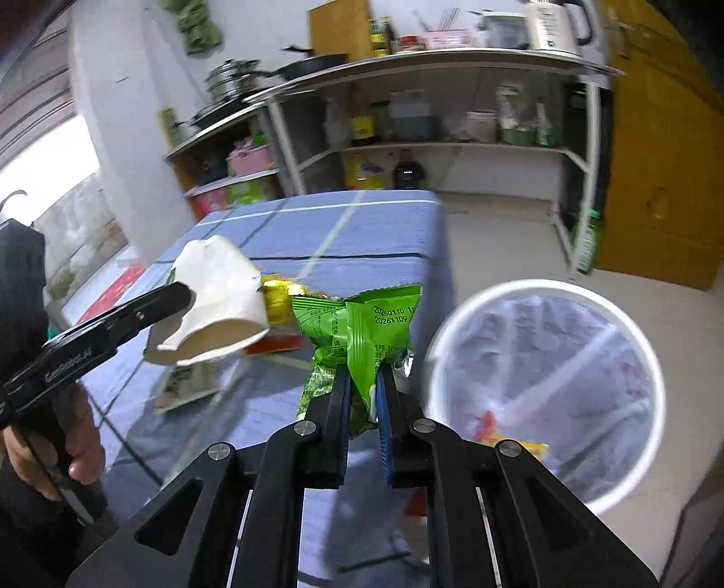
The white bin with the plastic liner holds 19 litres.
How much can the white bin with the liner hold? It holds 19 litres.
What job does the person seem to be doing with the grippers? They seem to be clearing rubbish off the table and into a bin.
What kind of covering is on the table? A blue cloth with a pattern of light and dark lines.
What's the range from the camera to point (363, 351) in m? 0.115 m
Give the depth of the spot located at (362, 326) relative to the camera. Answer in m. 0.121 m
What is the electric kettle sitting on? The top of the shelf unit
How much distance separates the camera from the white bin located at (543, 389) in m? 0.283 m
